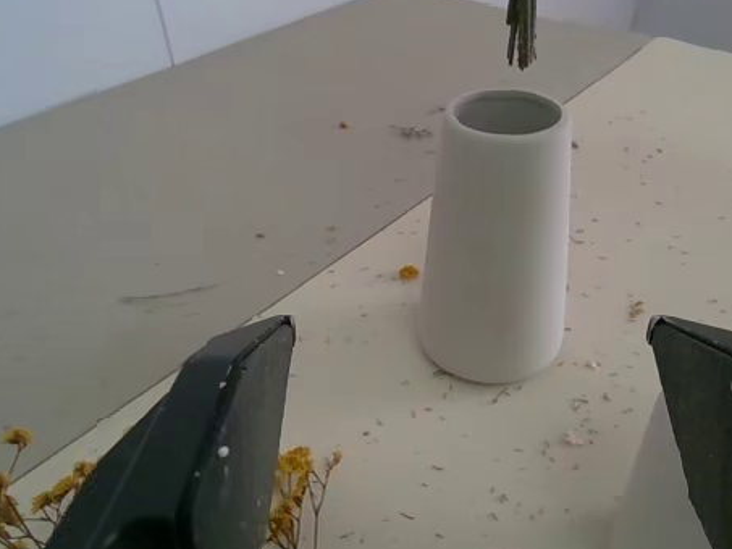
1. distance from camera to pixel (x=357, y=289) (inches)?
approximately 16.2in
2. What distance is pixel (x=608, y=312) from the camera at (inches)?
approximately 14.9in
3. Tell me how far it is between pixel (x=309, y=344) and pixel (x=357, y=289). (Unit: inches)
approximately 2.2in
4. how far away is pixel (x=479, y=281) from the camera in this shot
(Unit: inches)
approximately 11.8in
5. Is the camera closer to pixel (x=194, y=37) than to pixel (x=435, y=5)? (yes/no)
yes
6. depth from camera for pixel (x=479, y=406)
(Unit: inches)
approximately 13.0in
